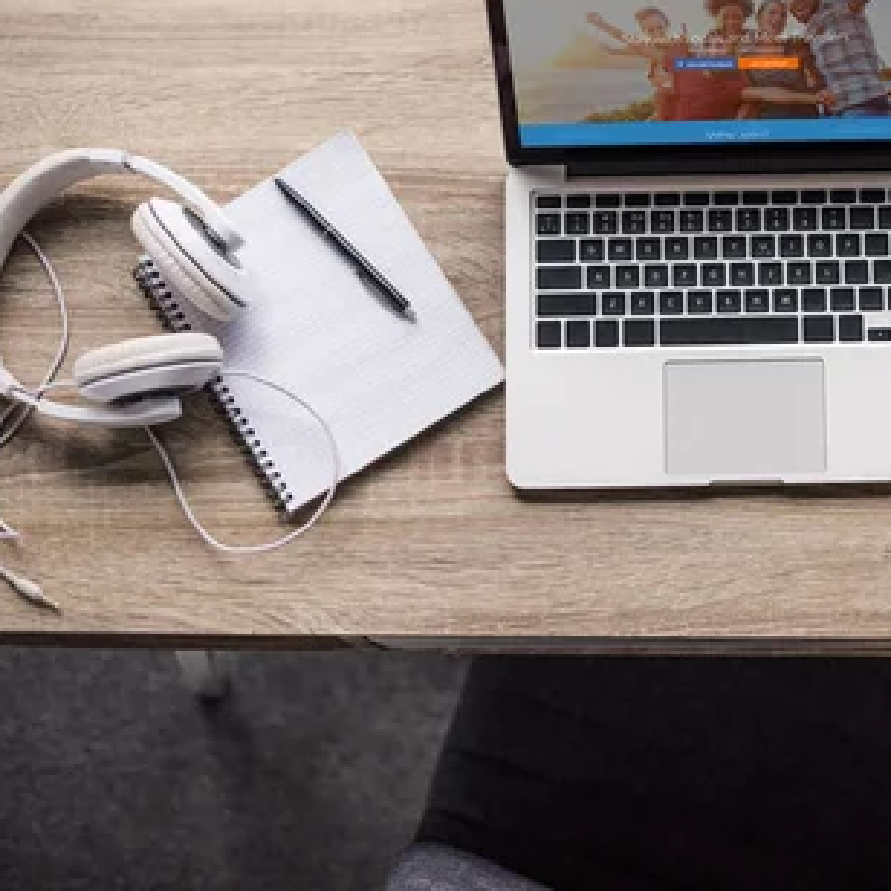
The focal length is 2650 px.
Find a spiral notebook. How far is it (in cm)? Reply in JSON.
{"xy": [334, 328], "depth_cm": 174.1}
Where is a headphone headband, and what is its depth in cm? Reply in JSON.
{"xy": [10, 232], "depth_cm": 174.0}
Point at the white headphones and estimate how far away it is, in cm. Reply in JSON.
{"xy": [169, 250], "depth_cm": 168.1}
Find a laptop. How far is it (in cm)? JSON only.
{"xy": [739, 215], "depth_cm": 174.5}
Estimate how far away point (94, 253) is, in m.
1.758
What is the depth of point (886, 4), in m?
1.648
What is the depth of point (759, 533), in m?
1.707
